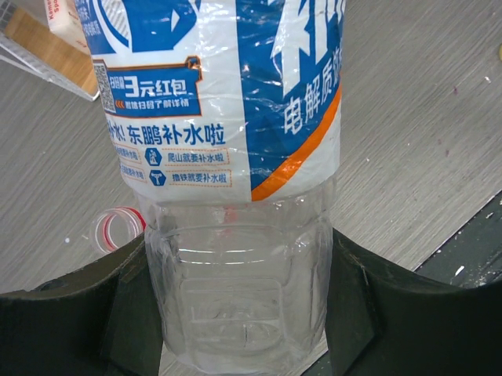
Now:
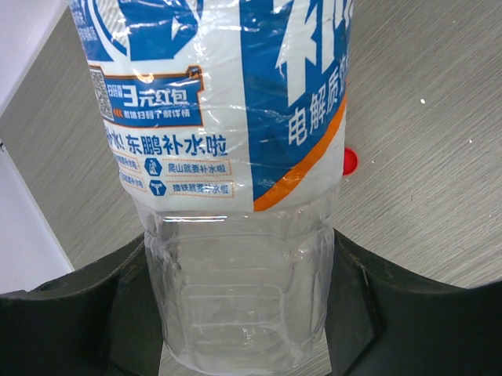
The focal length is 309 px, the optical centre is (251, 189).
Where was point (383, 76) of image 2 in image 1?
hidden
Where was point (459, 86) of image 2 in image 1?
[352, 115]
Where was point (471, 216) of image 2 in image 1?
[378, 223]
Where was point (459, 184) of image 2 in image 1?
[364, 196]
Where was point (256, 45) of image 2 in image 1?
moved
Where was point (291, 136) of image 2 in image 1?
moved
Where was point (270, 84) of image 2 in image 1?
moved
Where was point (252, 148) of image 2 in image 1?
moved
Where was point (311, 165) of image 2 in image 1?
moved
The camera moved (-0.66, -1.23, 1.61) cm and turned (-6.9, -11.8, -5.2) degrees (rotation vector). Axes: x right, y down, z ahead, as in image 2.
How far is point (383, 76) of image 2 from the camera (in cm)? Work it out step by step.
Match in image 1: hidden, so can't triangulate
Depth ≈ 33.8 cm
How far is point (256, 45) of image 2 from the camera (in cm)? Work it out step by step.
Match in image 1: it moved, so can't triangulate
Depth ≈ 6.5 cm
